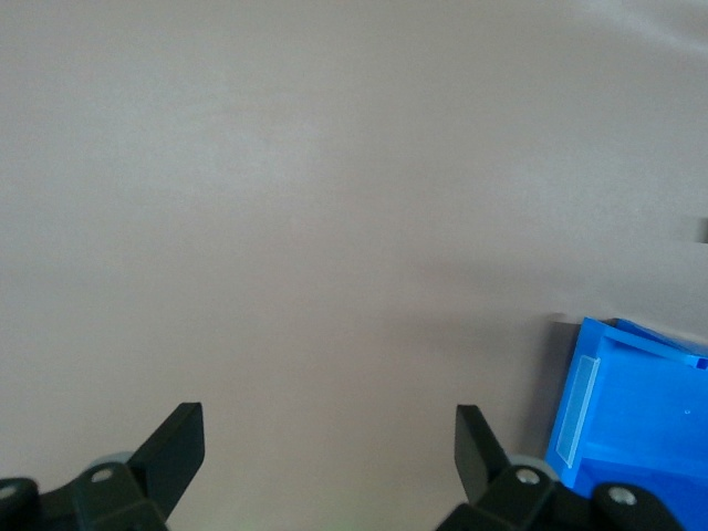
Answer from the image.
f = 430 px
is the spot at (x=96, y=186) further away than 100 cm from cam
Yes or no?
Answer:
no
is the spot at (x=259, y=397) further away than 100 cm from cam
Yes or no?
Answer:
no
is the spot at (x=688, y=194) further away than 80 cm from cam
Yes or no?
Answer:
no
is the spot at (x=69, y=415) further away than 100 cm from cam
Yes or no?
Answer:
no
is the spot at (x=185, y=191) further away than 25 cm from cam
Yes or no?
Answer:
yes
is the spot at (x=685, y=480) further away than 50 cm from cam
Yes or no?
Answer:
yes
